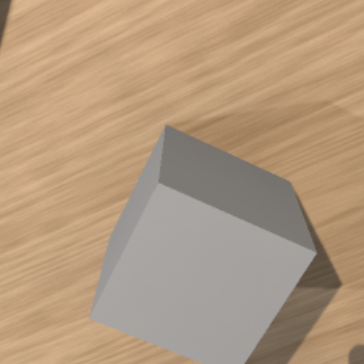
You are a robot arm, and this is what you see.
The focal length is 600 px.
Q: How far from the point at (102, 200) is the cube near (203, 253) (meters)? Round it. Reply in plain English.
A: The distance of the cube near (203, 253) from the point at (102, 200) is about 0.07 m.
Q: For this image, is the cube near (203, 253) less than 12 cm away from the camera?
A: No.
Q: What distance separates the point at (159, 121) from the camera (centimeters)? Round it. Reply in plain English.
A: The camera sees the point at (159, 121) at a depth of 23 cm.
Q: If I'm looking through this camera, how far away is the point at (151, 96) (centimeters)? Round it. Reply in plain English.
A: Measured from the camera, the point at (151, 96) is 23 cm away.
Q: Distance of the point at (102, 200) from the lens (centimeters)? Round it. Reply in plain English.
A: The distance from the camera to the point at (102, 200) is 25 cm.
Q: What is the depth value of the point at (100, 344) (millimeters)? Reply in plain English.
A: Along the camera's viewing axis, the point at (100, 344) is 279 mm out.
